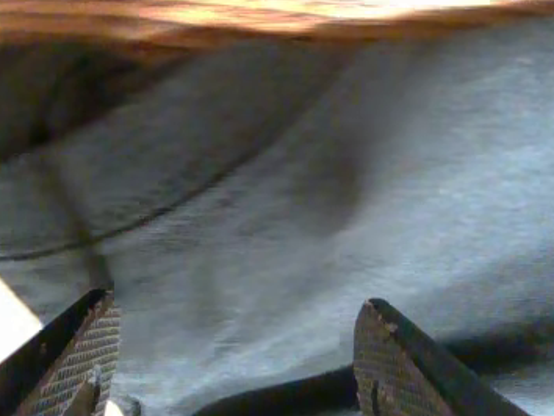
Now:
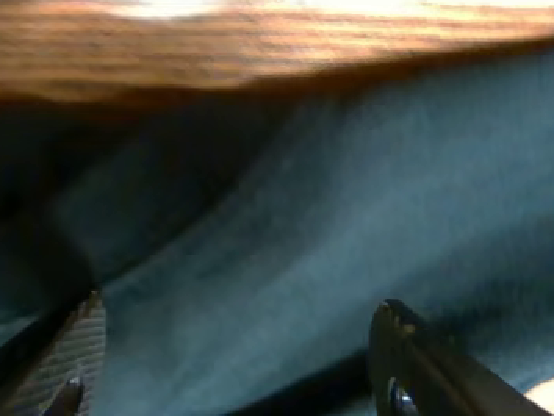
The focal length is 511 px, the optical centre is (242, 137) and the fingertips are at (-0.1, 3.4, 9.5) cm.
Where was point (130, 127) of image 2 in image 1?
[172, 66]
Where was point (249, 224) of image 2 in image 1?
[293, 183]
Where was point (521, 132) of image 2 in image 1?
out of view
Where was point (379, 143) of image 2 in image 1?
[462, 102]
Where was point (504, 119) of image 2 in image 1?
out of view
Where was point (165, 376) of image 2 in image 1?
[205, 335]
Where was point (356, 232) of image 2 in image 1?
[428, 205]
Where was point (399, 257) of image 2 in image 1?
[487, 241]
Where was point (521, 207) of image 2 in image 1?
out of view
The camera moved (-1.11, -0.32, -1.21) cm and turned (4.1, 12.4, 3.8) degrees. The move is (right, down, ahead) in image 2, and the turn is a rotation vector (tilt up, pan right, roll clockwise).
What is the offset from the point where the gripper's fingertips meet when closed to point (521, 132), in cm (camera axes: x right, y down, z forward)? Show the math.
Same point in image 1: out of view, so can't triangulate
Depth ≈ 14.1 cm
Right of the camera = (x - centre x) × depth / focal length = (521 - 242) × 14.1 / 511 = 7.7 cm
Down from the camera = (y - centre y) × depth / focal length = (132 - 137) × 14.1 / 511 = -0.1 cm
From the fingertips = (right, down, depth) - fingertips = (7.7, -0.1, 14.1) - (-0.1, 3.4, 9.5) = (7.8, -3.5, 4.6) cm
Between the fingers? no
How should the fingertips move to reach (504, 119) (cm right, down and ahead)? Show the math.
Same point in image 1: out of view, so can't triangulate
Depth ≈ 13.8 cm
Right of the camera = (x - centre x) × depth / focal length = (504 - 242) × 13.8 / 511 = 7.1 cm
Down from the camera = (y - centre y) × depth / focal length = (119 - 137) × 13.8 / 511 = -0.5 cm
From the fingertips = (right, down, depth) - fingertips = (7.1, -0.5, 13.8) - (-0.1, 3.4, 9.5) = (7.2, -3.9, 4.3) cm
Between the fingers? no
